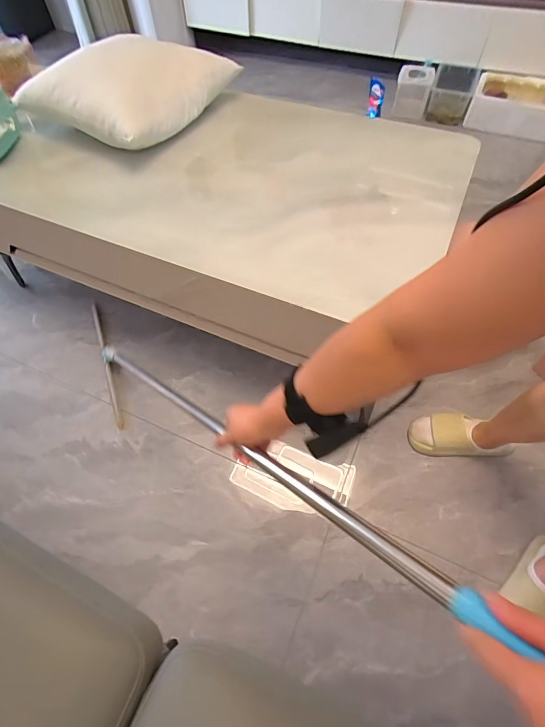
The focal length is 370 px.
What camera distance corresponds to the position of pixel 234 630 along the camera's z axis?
79.3cm

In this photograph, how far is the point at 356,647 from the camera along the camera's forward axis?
77.8 centimetres

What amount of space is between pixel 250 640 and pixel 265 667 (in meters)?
0.34

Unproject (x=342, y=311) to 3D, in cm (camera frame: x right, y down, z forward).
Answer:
(12.7, -9.7, 68.5)

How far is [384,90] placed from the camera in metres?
1.71

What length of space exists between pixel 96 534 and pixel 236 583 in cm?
36.0

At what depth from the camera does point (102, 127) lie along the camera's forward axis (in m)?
0.88

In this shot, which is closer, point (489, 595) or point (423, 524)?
point (489, 595)

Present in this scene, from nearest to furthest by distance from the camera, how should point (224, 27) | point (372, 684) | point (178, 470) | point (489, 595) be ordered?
point (489, 595)
point (372, 684)
point (178, 470)
point (224, 27)

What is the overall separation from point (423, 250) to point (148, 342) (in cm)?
81.9

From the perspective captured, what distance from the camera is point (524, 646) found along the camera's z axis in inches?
9.90

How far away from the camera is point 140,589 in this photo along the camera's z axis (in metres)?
0.83

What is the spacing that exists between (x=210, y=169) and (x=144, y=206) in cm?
20.5

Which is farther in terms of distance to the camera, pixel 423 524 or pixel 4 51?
pixel 4 51

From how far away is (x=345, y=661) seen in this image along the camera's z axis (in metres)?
0.77

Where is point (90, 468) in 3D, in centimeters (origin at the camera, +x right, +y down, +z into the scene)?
(-48.2, 27.7, 96.1)

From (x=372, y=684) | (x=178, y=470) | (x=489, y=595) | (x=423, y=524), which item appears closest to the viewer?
(x=489, y=595)

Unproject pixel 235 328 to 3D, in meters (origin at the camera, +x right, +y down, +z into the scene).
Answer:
(-0.089, -0.083, 0.878)

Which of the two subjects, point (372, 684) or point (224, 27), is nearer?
point (372, 684)

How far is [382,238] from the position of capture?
2.595 ft

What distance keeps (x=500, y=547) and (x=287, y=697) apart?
62.7 centimetres

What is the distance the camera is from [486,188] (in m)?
1.61

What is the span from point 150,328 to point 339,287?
70.0 cm
